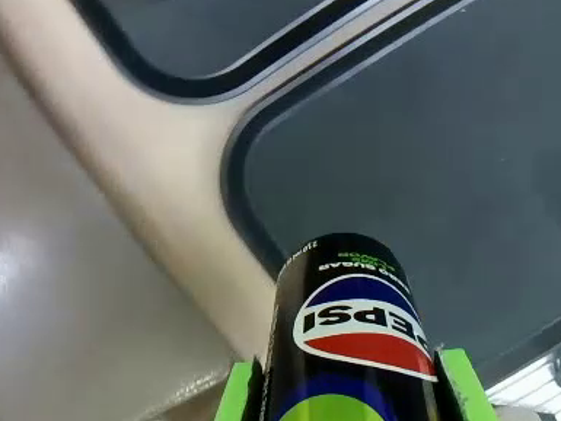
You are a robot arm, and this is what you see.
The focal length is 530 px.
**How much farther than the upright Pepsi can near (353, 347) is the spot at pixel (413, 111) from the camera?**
179 mm

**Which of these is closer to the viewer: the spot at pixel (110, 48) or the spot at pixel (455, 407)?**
the spot at pixel (455, 407)

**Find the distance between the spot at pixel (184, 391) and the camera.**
383 mm

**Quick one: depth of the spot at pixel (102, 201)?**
335 mm

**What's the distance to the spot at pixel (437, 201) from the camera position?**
327 mm

